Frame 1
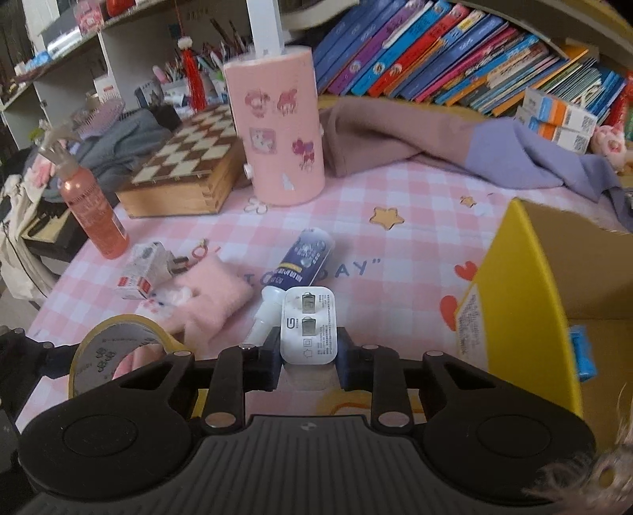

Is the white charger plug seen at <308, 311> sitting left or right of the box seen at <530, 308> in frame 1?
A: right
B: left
B
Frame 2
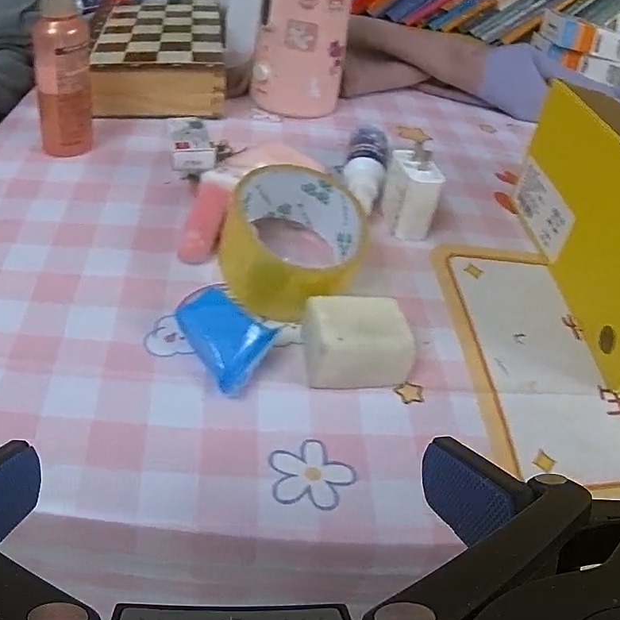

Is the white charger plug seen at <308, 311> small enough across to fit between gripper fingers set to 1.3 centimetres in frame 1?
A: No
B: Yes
A
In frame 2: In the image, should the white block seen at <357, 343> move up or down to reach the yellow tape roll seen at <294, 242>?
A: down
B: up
B
